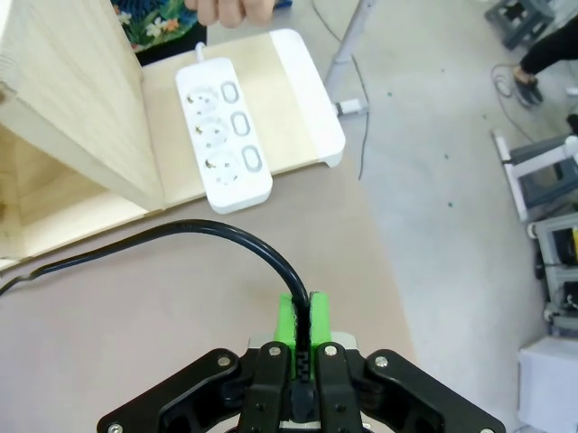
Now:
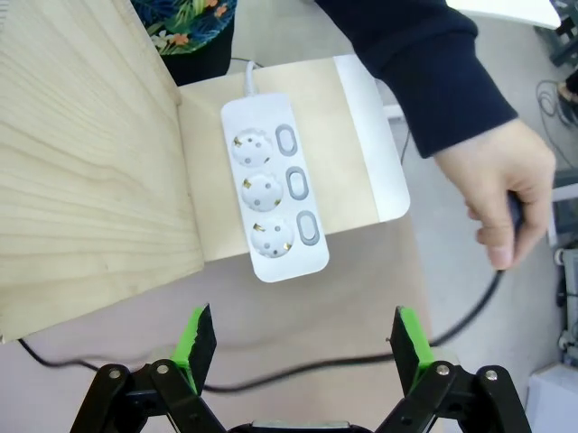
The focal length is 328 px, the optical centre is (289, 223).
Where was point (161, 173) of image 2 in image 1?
[126, 113]
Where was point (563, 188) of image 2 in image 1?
[526, 162]
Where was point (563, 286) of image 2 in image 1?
[539, 258]
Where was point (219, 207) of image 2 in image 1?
[178, 157]
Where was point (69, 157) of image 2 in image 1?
[65, 53]
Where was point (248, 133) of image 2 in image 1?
[199, 91]
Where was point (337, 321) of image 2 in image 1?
[294, 259]
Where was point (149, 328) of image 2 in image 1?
[121, 283]
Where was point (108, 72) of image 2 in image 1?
[90, 24]
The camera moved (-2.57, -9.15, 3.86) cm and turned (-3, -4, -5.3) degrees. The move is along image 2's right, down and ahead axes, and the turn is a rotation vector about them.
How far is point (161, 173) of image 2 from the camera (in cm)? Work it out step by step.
In image 1: (126, 113)
Lens distortion: too large to triangulate
Depth ≈ 23.3 cm
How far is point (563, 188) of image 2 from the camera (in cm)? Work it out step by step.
In image 1: (526, 162)
Lens distortion: too large to triangulate
Depth ≈ 123.2 cm
